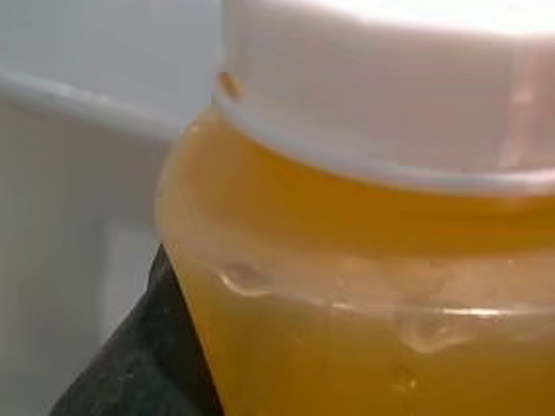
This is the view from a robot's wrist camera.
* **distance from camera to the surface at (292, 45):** 5.8 cm
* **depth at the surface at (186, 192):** 6.6 cm
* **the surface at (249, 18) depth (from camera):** 6.1 cm
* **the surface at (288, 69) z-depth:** 5.8 cm
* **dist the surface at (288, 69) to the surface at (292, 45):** 0.2 cm
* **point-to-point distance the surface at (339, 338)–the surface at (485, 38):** 2.3 cm
